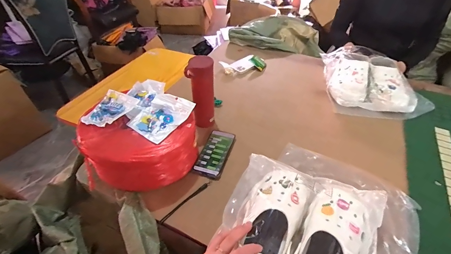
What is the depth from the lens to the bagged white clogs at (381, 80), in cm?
93.0
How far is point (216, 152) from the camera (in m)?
0.69
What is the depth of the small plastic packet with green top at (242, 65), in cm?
104.3
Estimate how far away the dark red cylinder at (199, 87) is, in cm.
70.6
